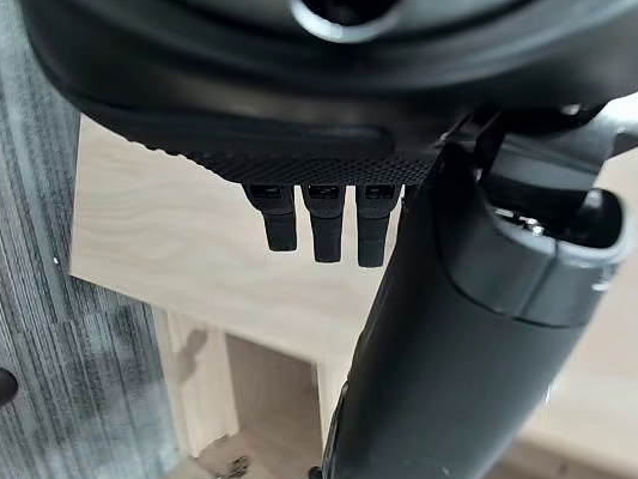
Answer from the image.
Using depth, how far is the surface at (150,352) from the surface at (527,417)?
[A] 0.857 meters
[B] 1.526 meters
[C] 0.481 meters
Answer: A
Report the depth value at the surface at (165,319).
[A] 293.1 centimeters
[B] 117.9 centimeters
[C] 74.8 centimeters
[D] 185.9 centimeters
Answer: C
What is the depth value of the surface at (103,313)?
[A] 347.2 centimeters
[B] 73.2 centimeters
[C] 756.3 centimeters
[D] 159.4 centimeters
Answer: B
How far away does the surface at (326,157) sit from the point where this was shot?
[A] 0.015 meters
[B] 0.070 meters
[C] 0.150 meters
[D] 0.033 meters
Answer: B
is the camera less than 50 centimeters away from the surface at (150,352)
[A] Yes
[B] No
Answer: B
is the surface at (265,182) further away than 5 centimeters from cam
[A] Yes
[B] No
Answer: A
